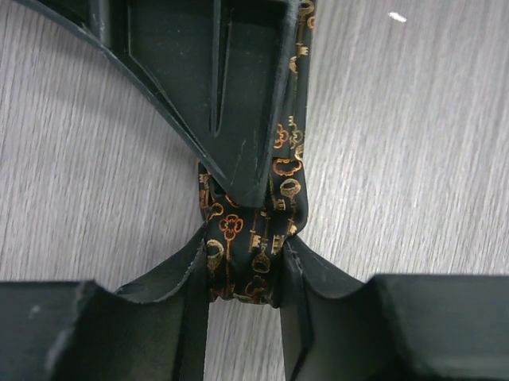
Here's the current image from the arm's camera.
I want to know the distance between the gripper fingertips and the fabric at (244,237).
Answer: Straight-line range from the fingertips to the fabric: 3.0 cm.
